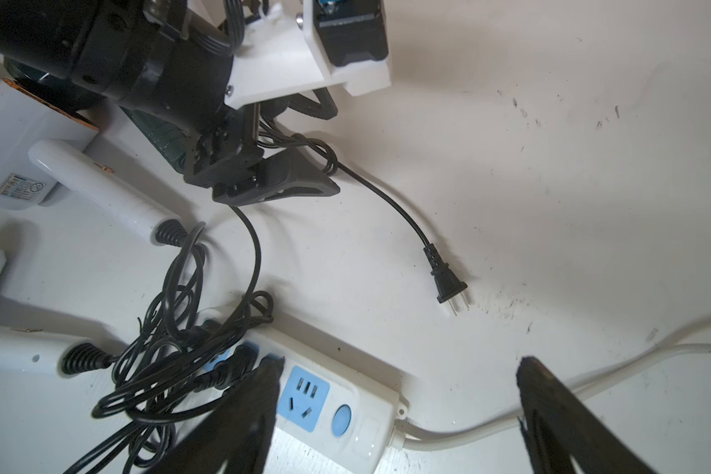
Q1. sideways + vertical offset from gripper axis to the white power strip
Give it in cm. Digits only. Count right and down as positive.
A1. (-4.1, 12.7)

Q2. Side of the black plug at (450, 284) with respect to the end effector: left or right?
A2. right

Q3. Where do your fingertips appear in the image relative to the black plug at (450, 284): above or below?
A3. below

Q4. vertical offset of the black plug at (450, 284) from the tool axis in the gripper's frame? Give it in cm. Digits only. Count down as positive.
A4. 7.0

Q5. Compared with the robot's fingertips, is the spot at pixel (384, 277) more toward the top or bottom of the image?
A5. top

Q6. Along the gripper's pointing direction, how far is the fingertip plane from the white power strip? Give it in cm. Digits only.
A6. 6.6

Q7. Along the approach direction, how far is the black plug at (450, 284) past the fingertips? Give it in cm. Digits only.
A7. 13.4

